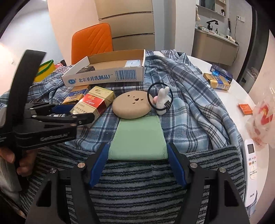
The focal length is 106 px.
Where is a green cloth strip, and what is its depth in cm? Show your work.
Pixel: (138, 138)
Opposite edges: (112, 138), (164, 137)
Size in the image = √((164 − 112)² + (138 − 137)²) = 52 px
Real size ≈ 6.8 cm
Depth = focal length × real size ÷ size in the image = 106 × 6.8 ÷ 52 = 13.9 cm
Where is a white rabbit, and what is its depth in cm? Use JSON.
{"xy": [162, 101], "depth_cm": 18.8}
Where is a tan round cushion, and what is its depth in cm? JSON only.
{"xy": [131, 105], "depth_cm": 19.4}
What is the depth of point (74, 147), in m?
0.167
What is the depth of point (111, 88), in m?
0.243
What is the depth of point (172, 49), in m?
1.071
